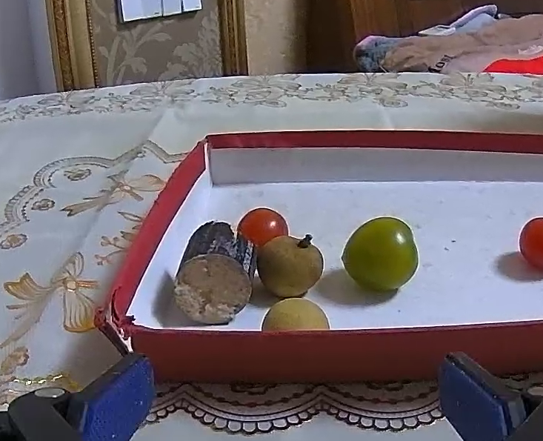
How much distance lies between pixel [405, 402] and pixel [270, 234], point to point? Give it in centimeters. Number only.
11.3
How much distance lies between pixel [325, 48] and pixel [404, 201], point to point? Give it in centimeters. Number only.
99.6
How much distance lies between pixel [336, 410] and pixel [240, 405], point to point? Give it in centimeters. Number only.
3.6
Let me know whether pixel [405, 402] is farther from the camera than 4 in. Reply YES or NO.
YES
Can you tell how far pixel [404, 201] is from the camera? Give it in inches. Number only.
13.2
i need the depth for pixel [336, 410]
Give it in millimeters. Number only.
195
